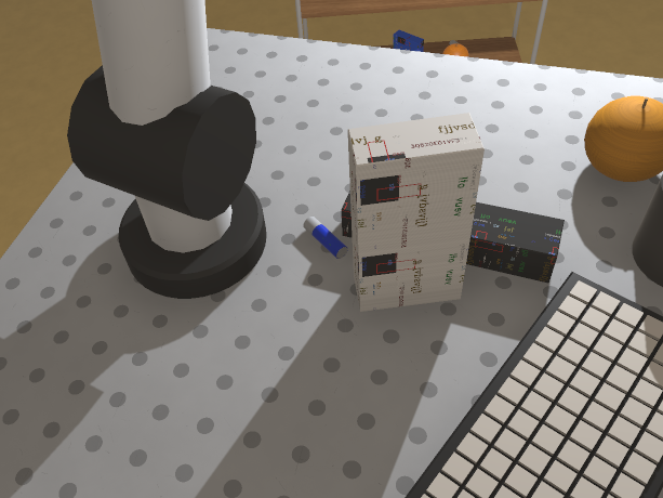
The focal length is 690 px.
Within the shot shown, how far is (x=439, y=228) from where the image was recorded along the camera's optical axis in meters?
0.524

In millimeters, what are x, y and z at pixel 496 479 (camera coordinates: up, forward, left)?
(-160, 486, -114)

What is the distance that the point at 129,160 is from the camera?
510 millimetres

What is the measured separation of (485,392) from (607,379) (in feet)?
0.295

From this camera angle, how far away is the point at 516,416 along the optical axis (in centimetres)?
51.2

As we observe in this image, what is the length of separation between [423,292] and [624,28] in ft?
7.175

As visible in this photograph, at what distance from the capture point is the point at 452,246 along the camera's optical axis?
54.3 cm

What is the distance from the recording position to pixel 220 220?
0.601 metres

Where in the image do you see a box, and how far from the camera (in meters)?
[412,209], 0.504 meters

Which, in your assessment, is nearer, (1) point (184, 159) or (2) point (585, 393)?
(1) point (184, 159)

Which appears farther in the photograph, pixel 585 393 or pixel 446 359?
pixel 446 359

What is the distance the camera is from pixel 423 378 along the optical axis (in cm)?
55.4

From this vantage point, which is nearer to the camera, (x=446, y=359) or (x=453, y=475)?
(x=453, y=475)

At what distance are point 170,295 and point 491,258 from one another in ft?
0.936

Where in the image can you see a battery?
(326, 237)

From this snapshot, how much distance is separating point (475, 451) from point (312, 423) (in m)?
0.123

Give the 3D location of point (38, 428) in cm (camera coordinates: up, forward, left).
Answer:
(-14.5, 53.9, 23.7)

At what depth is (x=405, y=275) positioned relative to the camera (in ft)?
1.850

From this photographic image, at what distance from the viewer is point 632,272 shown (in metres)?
0.610
